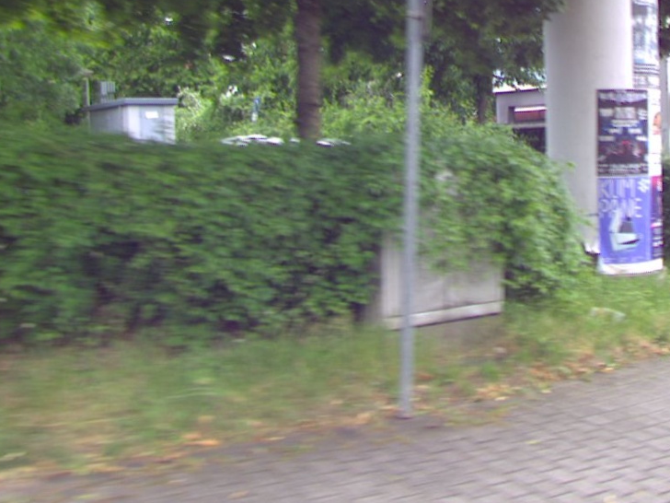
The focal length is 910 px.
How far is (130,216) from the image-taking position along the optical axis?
5.83m

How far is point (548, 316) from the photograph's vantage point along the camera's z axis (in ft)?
22.8

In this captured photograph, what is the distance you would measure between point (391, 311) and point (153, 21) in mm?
5073

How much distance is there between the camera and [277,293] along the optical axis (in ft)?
21.5

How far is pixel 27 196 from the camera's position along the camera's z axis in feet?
18.8

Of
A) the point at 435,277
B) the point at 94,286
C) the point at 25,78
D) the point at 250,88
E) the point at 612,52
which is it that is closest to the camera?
the point at 94,286

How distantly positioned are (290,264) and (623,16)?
14.9 ft

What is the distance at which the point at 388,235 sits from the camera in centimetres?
639

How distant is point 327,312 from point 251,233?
98 centimetres

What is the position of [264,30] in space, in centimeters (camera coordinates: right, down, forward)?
(-76, -233, 999)

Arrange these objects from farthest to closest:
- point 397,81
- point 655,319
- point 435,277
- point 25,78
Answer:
1. point 25,78
2. point 397,81
3. point 655,319
4. point 435,277

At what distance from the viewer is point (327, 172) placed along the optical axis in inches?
255

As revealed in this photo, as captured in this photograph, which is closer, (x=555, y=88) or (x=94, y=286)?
(x=94, y=286)

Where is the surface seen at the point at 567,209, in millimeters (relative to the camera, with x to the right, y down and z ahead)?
(1952, -337, 7504)

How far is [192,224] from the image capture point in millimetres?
6011

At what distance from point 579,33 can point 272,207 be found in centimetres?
430

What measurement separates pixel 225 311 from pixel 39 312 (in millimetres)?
1183

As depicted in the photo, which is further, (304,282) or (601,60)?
(601,60)

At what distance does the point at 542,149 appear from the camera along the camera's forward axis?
777cm

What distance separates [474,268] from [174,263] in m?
2.17

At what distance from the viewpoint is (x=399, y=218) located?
6.31 m

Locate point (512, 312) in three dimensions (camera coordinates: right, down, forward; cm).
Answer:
(137, 46, 700)

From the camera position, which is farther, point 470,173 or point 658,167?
point 658,167
